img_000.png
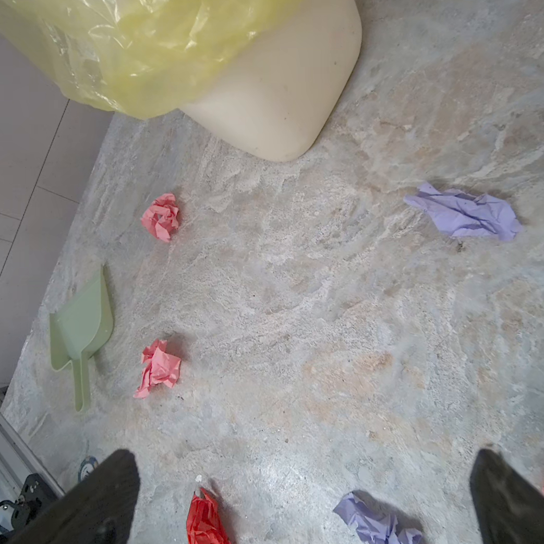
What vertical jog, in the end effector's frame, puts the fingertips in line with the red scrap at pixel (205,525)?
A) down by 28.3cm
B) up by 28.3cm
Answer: A) down by 28.3cm
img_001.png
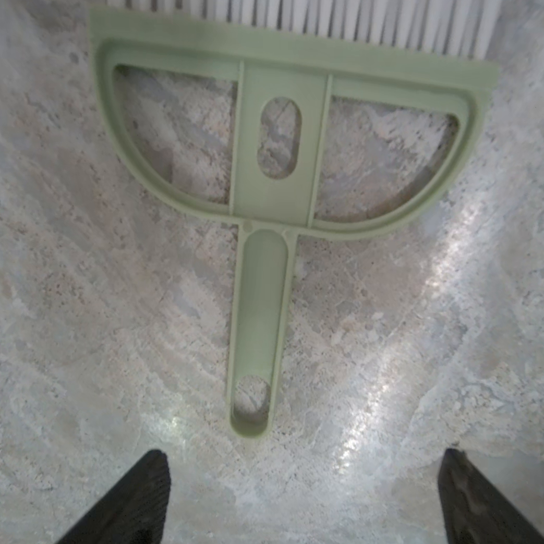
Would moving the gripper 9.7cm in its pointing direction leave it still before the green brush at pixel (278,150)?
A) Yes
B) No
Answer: B) No
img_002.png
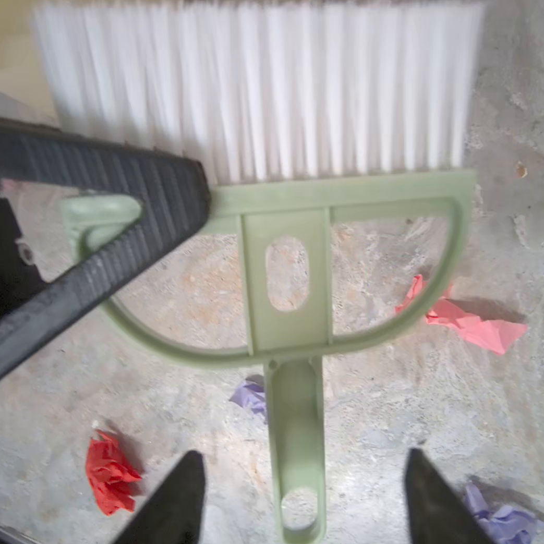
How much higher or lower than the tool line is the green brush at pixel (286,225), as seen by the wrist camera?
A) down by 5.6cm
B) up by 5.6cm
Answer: B) up by 5.6cm
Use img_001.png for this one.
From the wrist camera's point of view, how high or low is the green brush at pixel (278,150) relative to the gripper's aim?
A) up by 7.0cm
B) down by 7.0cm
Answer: A) up by 7.0cm
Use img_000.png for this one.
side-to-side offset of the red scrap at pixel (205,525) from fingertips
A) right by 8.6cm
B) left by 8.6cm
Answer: B) left by 8.6cm
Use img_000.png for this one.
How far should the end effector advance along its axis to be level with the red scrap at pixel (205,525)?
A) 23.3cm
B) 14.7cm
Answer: B) 14.7cm
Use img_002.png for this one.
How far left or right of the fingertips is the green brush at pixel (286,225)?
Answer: Left by 0.1cm.
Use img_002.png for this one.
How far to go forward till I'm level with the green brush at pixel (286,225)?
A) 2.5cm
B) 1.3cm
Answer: A) 2.5cm
